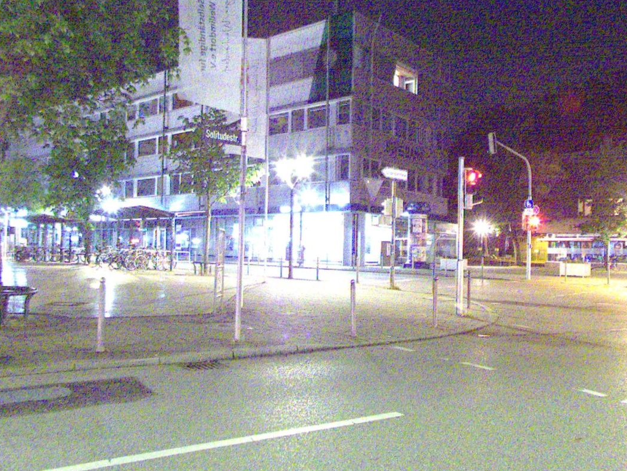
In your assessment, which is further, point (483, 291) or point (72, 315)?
point (483, 291)

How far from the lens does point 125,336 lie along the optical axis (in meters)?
8.09

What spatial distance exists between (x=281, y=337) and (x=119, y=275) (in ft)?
39.8

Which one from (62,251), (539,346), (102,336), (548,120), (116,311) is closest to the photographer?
(102,336)

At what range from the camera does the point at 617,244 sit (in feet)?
171

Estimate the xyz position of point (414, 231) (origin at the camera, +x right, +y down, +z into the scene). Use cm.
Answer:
(643, -27, 3799)

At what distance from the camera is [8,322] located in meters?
8.84

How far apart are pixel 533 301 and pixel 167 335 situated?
11364 mm

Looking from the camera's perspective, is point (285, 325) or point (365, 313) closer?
point (285, 325)

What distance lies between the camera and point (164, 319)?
32.0 feet

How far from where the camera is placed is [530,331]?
1044cm

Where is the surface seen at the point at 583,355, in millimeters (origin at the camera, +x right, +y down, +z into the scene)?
(3644, 1560, 8074)

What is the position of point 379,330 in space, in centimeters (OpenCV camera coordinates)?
(111, 155, 1000)

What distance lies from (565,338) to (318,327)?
13.1 feet

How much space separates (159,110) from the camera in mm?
51195

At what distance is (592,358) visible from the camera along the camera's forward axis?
789 centimetres

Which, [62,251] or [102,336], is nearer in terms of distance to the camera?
[102,336]

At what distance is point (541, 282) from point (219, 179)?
43.5 ft

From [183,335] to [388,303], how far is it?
21.2 ft

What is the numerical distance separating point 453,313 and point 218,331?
18.7 ft

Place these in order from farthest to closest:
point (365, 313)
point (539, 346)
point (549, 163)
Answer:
point (549, 163) > point (365, 313) > point (539, 346)

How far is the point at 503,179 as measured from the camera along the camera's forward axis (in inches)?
1956

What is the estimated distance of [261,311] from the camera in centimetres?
1155
